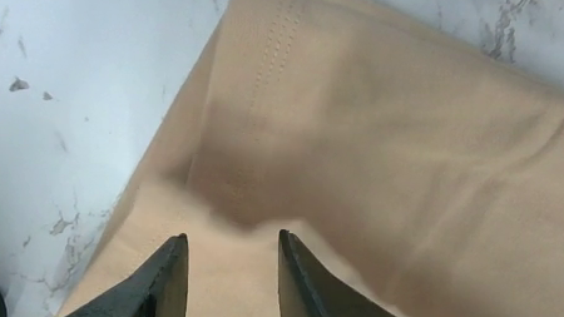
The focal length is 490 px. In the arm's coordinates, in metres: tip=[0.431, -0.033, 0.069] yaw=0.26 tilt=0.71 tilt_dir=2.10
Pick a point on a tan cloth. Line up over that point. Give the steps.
Tan cloth: at (464, 189)
Where the gripper would land: (260, 208)
Gap right in the image ≈ 0.075 m
Gap up in the image ≈ 0.010 m
Image right, in the arm's axes = (cos(yaw), sin(yaw)) = (cos(0.26), sin(0.26)) = (0.966, 0.257)
Image up, in the arm's axes = (-sin(yaw), cos(yaw)) = (-0.257, 0.966)
Move = gap right × image right + gap up × image up = 0.075 × (0.966, 0.257) + 0.010 × (-0.257, 0.966) = (0.070, 0.029) m
Target = tip + move = (0.431, -0.033) + (0.070, 0.029) = (0.501, -0.004) m
Distance to move = √(0.070² + 0.029²) = 0.076 m
Lined up to begin with (within 0.02 m)? 0.076 ≥ 0.02, so no
